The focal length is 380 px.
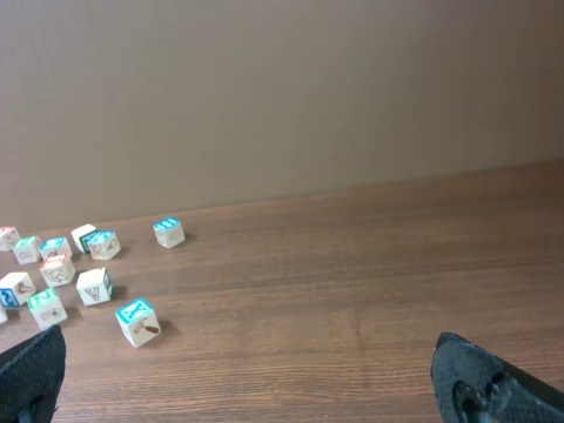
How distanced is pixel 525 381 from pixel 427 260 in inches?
14.88

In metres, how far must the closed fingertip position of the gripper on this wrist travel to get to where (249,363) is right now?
0.252

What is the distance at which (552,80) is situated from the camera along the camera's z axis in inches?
22.78

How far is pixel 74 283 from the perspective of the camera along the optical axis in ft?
1.534

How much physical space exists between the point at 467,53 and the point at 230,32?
1.093ft

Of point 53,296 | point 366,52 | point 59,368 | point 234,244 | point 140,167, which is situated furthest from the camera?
point 140,167

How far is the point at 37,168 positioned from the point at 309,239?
464 millimetres

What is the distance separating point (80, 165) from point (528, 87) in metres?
0.695

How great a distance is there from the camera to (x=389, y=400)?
0.283m

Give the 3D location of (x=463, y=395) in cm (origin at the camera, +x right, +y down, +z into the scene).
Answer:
(3.9, 4.0, 8.6)

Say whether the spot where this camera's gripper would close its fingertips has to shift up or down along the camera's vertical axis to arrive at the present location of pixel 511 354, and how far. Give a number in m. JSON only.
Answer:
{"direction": "down", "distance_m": 0.076}

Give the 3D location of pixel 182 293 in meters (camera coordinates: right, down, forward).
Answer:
(-0.114, 0.093, 0.427)

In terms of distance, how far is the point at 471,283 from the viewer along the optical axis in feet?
1.273

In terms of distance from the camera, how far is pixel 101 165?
23.56 inches

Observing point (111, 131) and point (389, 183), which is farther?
point (389, 183)

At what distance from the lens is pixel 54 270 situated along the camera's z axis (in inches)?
18.21

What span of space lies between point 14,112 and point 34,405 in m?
0.630

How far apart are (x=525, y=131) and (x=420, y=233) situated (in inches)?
11.09

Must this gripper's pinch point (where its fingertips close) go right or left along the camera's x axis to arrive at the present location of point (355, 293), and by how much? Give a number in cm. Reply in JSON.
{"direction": "right", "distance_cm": 8.2}

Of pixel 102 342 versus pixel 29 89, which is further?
pixel 29 89

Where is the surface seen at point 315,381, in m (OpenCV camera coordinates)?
(0.026, 0.134, 0.305)

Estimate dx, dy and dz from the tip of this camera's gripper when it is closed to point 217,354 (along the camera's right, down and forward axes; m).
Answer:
(-0.049, 0.094, 0.245)

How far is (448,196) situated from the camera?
558 mm

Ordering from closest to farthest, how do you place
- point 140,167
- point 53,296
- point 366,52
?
point 53,296 → point 366,52 → point 140,167

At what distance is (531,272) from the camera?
1.296 feet

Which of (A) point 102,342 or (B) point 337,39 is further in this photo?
(B) point 337,39

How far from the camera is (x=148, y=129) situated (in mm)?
578
